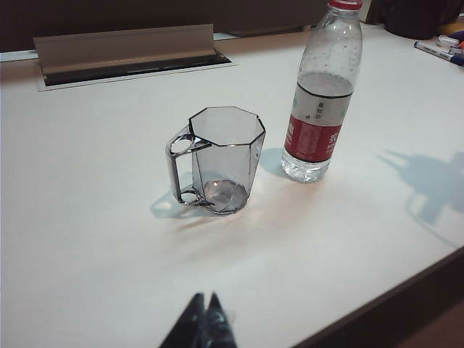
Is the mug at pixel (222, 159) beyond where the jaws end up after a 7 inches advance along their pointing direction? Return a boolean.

true

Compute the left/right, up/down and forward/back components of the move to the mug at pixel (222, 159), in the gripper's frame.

0.4 inches left, 2.7 inches down and 9.1 inches forward

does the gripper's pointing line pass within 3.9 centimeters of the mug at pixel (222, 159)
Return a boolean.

false

